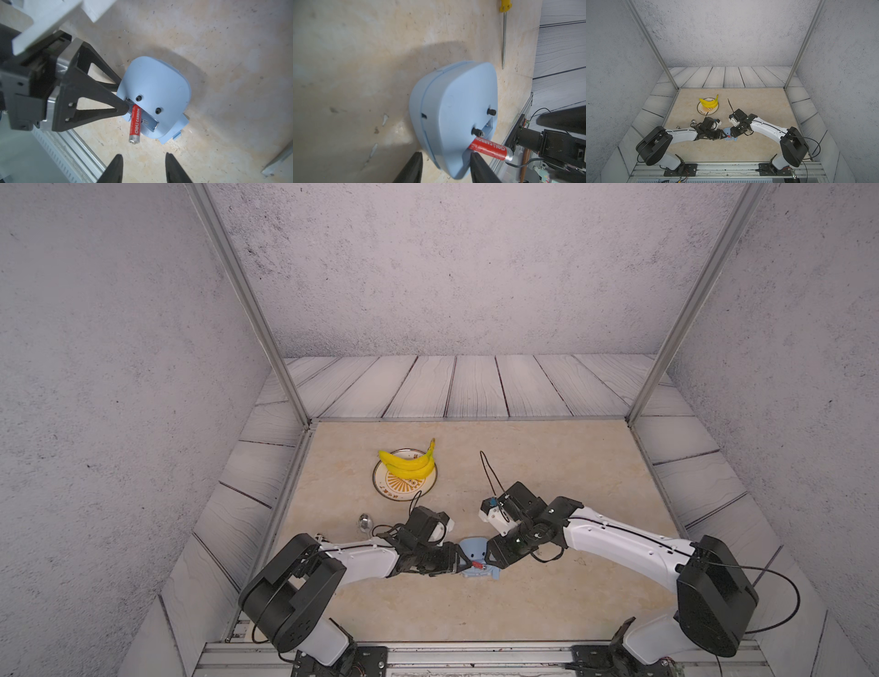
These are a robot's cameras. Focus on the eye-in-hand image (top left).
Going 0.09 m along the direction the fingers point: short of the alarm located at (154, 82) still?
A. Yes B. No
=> B. No
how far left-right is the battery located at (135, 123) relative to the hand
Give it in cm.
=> 1.2 cm left
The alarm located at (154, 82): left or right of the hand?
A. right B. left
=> A. right
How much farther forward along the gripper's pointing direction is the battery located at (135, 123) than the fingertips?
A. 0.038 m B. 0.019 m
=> A. 0.038 m
